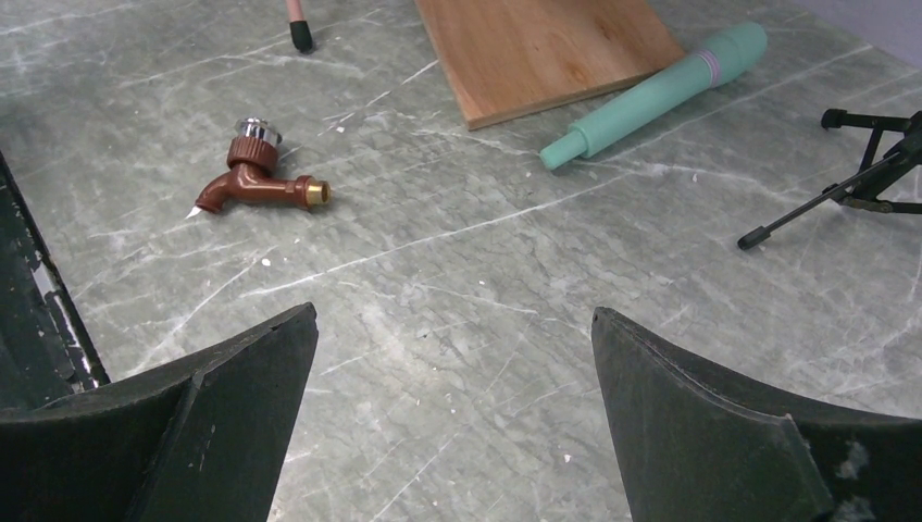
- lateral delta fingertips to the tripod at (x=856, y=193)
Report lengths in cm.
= right by 29.7
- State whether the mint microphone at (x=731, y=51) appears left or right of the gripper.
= right
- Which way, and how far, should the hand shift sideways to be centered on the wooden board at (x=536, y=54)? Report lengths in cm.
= right by 6.8
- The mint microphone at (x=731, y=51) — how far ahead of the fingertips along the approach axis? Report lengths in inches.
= 12.6
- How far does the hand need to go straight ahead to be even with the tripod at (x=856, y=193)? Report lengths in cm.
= 18.5
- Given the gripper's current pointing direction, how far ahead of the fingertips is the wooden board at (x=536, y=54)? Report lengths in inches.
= 14.1
